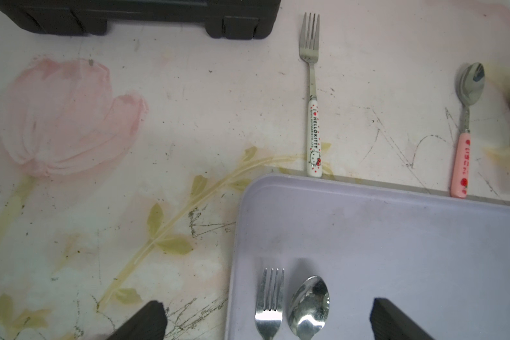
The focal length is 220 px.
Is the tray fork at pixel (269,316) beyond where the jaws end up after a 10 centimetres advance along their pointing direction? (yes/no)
No
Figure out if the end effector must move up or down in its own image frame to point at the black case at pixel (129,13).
up
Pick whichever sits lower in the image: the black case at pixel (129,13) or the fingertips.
The fingertips
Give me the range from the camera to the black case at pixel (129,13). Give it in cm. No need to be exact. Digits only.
19
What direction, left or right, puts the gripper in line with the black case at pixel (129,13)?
left
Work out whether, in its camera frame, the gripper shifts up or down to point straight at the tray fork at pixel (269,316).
down
